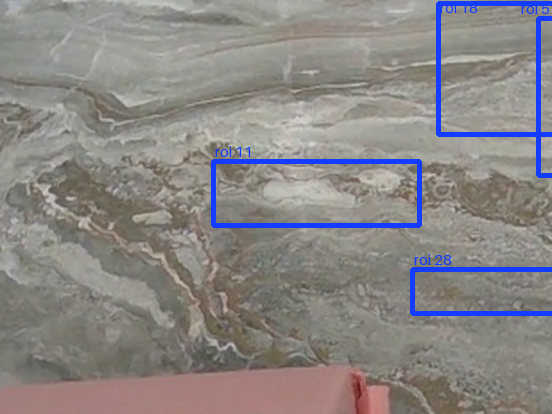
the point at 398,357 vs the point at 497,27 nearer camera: The point at 398,357
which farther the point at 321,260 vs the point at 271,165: The point at 271,165
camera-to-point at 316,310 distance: 242 mm
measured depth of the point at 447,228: 261 mm
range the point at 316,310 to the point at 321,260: 23 mm
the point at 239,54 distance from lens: 371 mm
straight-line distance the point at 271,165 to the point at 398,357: 112 mm
